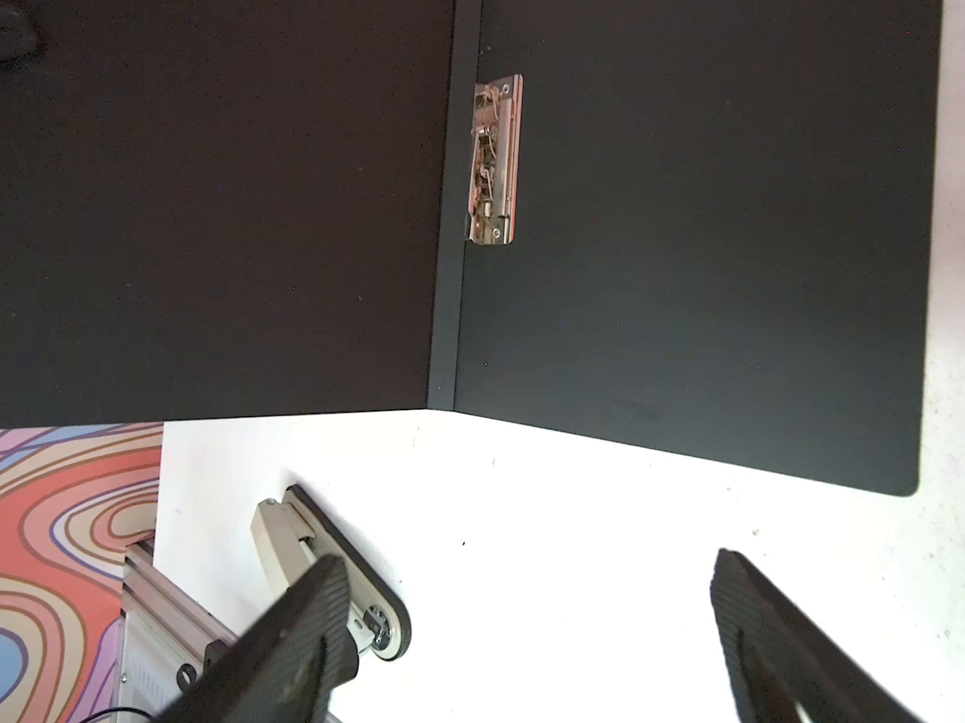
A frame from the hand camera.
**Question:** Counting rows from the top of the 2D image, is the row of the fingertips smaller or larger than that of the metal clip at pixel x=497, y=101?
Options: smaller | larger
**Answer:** larger

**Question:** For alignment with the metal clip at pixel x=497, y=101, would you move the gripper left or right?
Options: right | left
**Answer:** left

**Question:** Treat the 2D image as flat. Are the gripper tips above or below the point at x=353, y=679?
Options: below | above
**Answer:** above

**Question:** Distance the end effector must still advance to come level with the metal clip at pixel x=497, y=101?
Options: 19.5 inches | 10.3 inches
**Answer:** 10.3 inches

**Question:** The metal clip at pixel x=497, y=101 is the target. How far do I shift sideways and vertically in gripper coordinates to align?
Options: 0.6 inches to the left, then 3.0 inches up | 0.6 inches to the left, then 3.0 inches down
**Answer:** 0.6 inches to the left, then 3.0 inches up

